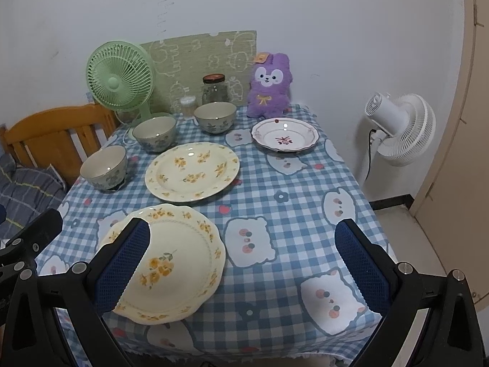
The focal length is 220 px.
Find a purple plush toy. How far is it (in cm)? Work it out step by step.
Pixel: (269, 100)
Endpoints: (250, 83), (288, 87)
Span in pixels = sqrt((288 - 250)^2 + (87 - 83)^2) = 38 px
Physical span ≈ 12.2 cm
Depth = focal length * physical span / span in pixels = 220 * 12.2 / 38 = 70.6 cm
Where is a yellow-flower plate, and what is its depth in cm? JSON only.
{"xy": [179, 272], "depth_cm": 29.3}
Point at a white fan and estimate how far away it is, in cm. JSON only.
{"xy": [405, 119], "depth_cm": 62.5}
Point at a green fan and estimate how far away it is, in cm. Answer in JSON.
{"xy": [119, 68], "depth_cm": 47.6}
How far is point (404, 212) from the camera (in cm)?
117.2
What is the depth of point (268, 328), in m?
0.223
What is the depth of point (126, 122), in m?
0.783
